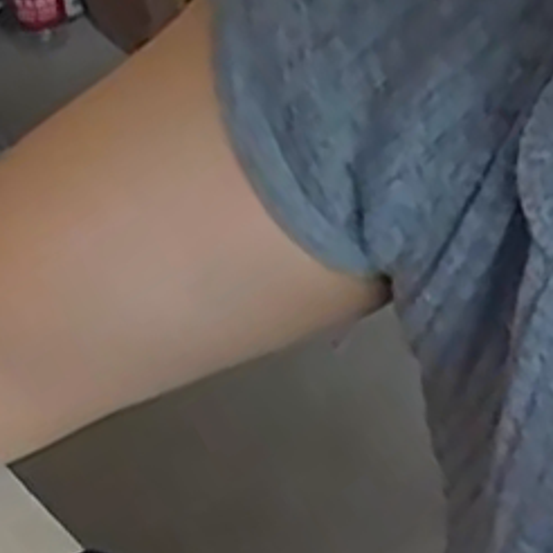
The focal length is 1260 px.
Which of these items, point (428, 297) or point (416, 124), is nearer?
point (416, 124)

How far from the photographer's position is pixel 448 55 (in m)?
0.23

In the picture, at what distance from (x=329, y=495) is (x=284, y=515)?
5.3 cm

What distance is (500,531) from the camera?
266mm

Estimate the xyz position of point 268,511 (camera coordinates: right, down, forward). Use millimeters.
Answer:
(-8, 230, 1229)

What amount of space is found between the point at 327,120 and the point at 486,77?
1.36 inches

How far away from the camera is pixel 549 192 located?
0.23 m

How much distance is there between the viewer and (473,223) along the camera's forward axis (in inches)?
9.70

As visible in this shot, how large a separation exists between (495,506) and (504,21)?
0.10 metres

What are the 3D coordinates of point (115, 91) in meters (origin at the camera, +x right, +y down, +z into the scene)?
(-0.041, -0.047, 0.319)

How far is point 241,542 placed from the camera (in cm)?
122.0

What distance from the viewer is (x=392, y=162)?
0.813ft

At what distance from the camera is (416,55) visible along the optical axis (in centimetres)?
23.5

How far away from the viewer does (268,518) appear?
123.2cm

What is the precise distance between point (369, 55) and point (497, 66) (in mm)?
25

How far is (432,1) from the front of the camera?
0.761ft

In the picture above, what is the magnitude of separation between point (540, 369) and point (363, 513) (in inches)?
41.62

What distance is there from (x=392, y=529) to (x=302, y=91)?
1.08 metres

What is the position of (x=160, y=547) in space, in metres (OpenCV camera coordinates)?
(-0.109, 0.256, 1.179)

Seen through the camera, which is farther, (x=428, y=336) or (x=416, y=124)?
(x=428, y=336)
